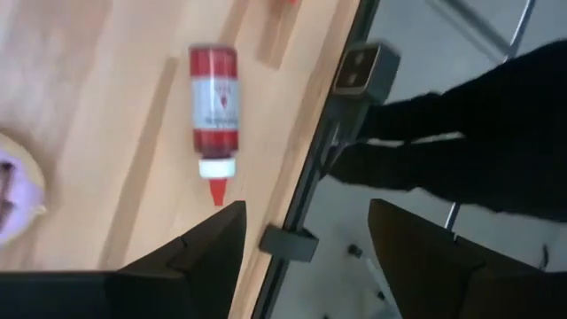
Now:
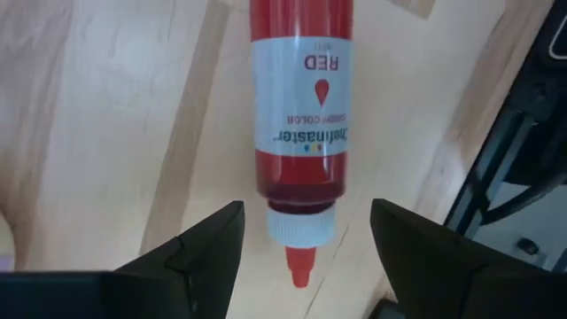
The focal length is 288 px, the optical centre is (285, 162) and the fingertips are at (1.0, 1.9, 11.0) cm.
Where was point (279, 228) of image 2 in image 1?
[205, 167]
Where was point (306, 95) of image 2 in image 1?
[217, 102]
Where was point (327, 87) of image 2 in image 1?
[226, 100]
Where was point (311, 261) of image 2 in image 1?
[223, 189]
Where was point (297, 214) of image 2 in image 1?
[214, 159]
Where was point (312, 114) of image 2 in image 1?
[220, 111]
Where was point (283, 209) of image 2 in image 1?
[208, 157]
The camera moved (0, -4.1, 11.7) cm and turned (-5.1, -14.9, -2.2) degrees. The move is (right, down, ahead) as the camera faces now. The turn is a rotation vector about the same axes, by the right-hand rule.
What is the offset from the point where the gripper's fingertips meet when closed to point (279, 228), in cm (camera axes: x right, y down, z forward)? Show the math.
Same point in image 1: (205, 167)
Lens distortion: small
With the camera's turn undone = (205, 167) rotated by (5.1, 14.9, 2.2) degrees = (282, 140)
Disparity in y = 140 − 228 = -88 px
Pixels from centre = 140 − 162 = -22 px
Depth = (focal length × move down − pixels from centre × move ahead) ÷ disparity = (288 × (-4.1) − (-22) × 11.7) ÷ (-88) = (-1180.8 − (-257.4)) ÷ (-88) = -923.4 ÷ (-88) = 10.5 cm
Right of the camera = (x − centre x) × depth ÷ focal length = (279 − 285) × 10.5 ÷ 288 = -0.2 cm
Down from the camera = (y − centre y) × depth ÷ focal length = (228 − 162) × 10.5 ÷ 288 = 2.4 cm
Offset = (right, down, depth) − fingertips = (-0.2, 2.4, 10.5) − (1.0, 1.9, 11.0) = (-1.2, 0.5, -0.5) cm
Between the fingers? yes
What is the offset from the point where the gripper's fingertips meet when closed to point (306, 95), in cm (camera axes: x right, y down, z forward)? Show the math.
Same point in image 1: (217, 102)
Lens distortion: small, but the parallax is too slight for a reliable depth
Depth by eye ≈ 9.0 cm
Right of the camera = (x − centre x) × depth ÷ focal length = (306 − 285) × 9.0 ÷ 288 = 0.7 cm
Down from the camera = (y − centre y) × depth ÷ focal length = (95 − 162) × 9.0 ÷ 288 = -2.1 cm
Offset = (right, down, depth) − fingertips = (0.7, -2.1, 9.0) − (1.0, 1.9, 11.0) = (-0.3, -4.0, -2.0) cm
Between the fingers? no
